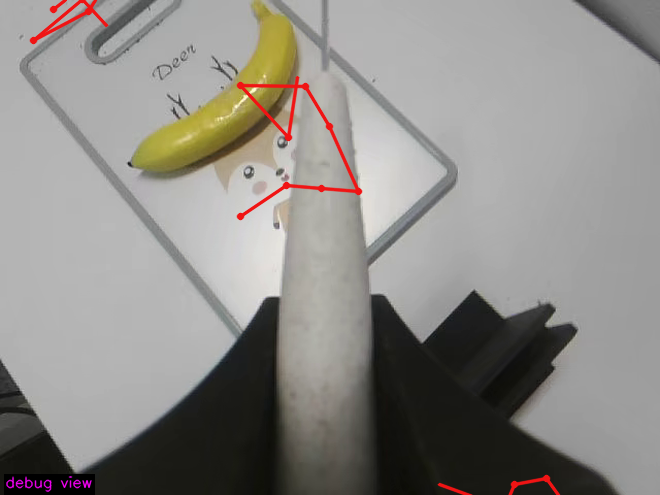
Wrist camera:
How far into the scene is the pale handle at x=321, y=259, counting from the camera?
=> 10.5 centimeters
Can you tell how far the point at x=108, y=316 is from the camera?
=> 42.6 centimeters
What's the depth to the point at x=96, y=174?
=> 45.9 centimeters
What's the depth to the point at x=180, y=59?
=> 47.2 centimeters
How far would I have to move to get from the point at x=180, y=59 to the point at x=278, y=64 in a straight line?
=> 10.7 centimeters
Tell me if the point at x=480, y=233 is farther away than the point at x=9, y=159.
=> no
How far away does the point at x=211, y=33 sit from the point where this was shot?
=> 47.3 centimeters
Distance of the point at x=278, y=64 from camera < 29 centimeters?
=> no
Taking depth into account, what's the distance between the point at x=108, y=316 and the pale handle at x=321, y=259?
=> 37.6 centimeters
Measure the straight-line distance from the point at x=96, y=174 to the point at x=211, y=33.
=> 16.7 centimeters
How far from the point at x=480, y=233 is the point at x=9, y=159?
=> 43.0 centimeters
